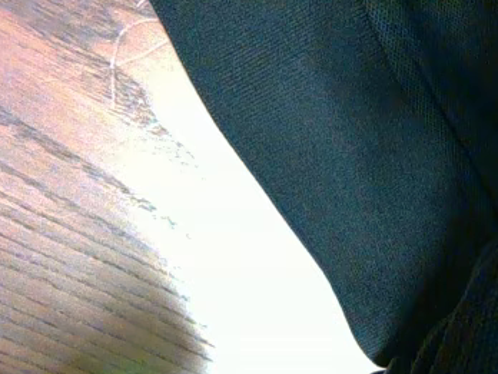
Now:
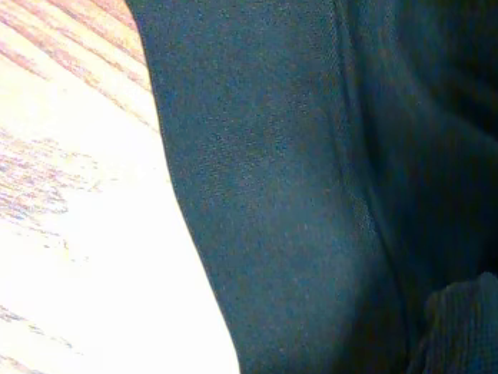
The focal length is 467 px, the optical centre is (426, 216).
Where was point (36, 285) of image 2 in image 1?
[88, 121]
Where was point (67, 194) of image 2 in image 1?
[116, 13]
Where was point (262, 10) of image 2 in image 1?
out of view
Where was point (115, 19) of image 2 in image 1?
out of view
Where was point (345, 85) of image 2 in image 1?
out of view
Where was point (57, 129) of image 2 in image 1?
out of view
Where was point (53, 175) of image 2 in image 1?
out of view
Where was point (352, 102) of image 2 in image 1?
out of view
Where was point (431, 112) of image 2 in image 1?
out of view
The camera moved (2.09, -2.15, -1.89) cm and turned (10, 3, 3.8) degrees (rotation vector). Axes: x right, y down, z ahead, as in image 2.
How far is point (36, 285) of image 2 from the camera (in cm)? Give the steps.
Match in image 1: (88, 121)
Lens distortion: too large to triangulate
Depth ≈ 15.8 cm
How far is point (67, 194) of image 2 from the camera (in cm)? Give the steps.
Match in image 1: (116, 13)
Lens distortion: too large to triangulate
Depth ≈ 15.6 cm
